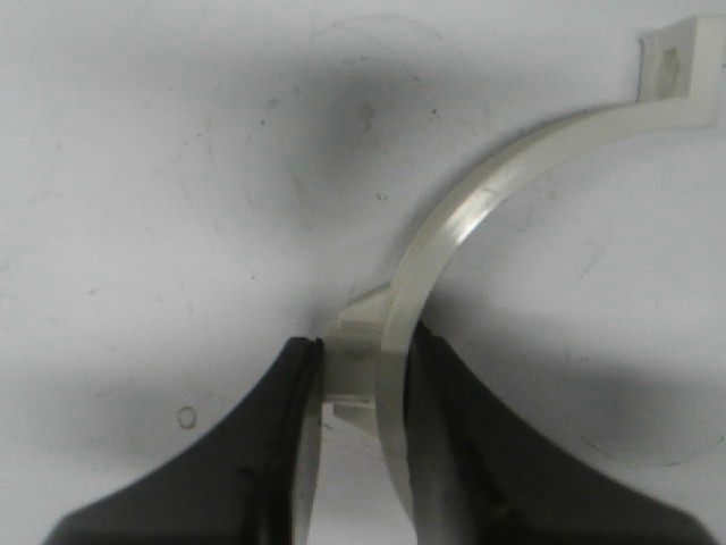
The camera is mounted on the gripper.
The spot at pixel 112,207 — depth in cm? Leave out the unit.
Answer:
12.8
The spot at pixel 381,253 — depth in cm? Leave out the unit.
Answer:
13.1
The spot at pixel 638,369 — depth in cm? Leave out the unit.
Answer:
13.6
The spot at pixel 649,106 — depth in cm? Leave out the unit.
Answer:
11.8
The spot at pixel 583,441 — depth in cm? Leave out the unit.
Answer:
13.9
